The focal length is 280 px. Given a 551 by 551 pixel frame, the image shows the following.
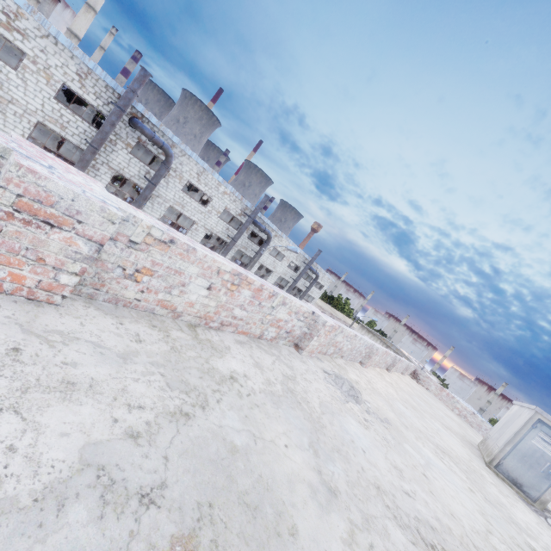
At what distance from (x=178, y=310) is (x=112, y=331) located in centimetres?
86

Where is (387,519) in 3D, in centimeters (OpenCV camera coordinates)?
(99, 215, 243)

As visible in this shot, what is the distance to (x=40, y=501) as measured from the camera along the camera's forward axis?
3.35 feet

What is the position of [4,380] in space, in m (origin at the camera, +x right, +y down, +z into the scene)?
(-1.27, 0.50, 1.29)

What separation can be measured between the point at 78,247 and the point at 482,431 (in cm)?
2251

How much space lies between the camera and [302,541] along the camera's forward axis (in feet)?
5.37

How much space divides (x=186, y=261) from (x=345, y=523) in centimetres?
248

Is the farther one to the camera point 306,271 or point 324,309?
point 324,309

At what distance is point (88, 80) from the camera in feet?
51.5

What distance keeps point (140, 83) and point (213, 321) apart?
1886 centimetres

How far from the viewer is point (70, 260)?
1842 mm

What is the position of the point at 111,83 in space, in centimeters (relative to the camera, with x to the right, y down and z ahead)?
(-963, -1124, 1617)

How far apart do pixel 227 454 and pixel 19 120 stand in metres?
21.1

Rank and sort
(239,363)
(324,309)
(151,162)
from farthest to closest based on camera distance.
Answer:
(324,309)
(151,162)
(239,363)

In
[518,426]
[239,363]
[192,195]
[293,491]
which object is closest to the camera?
[293,491]

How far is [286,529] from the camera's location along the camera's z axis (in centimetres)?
164

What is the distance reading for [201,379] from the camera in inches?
92.7

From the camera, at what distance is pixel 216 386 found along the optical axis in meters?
2.41

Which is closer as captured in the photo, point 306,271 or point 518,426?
point 518,426

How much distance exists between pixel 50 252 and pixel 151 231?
703 mm

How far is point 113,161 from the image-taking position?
1852 cm

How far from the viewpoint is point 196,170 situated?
22.3m
